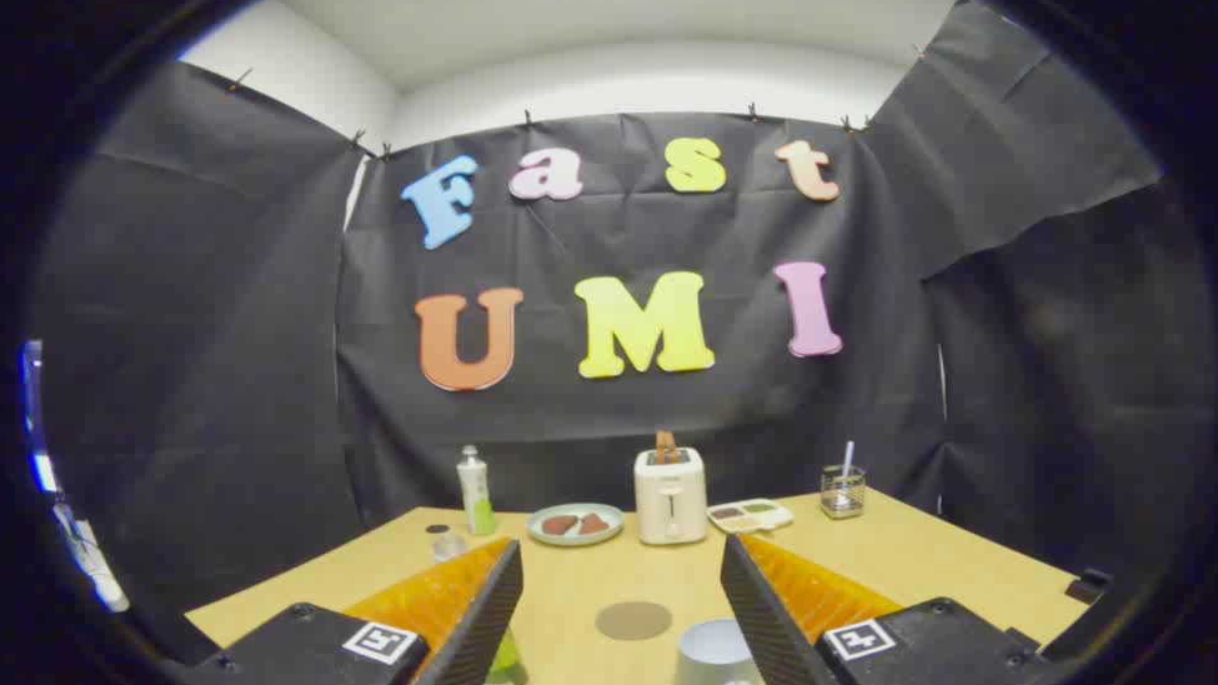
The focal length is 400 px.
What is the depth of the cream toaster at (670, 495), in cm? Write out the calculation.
Physical size ≈ 12.0 cm
Opposite edges: (636, 498), (705, 493)
Size in the image = √((705 − 636)² + (498 − 493)²) = 69 px
Depth = focal length × physical size / size in the image = 400 × 12.0 / 69 = 69.6 cm
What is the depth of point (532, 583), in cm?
52.3
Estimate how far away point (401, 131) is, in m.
1.148
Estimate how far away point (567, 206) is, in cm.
107.1
